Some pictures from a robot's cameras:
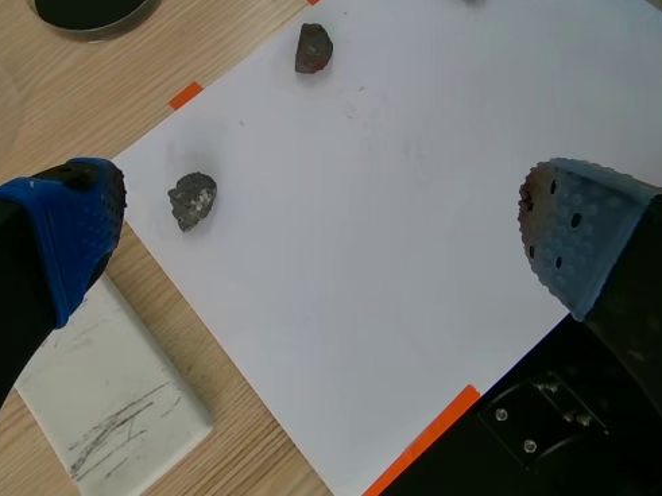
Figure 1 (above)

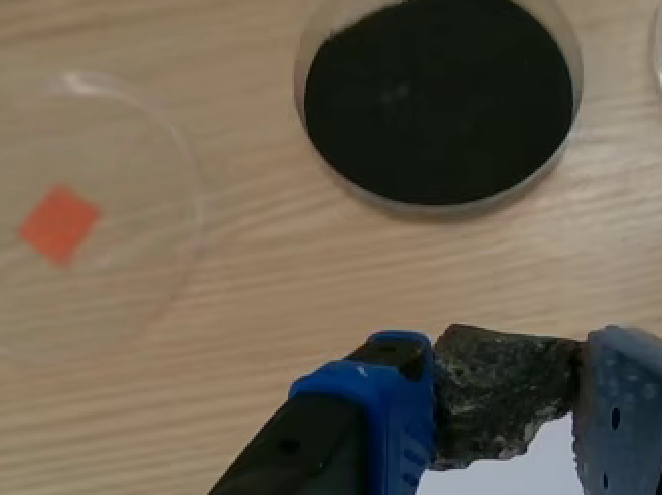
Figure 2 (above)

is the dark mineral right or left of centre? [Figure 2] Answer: right
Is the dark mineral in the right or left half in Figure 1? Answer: left
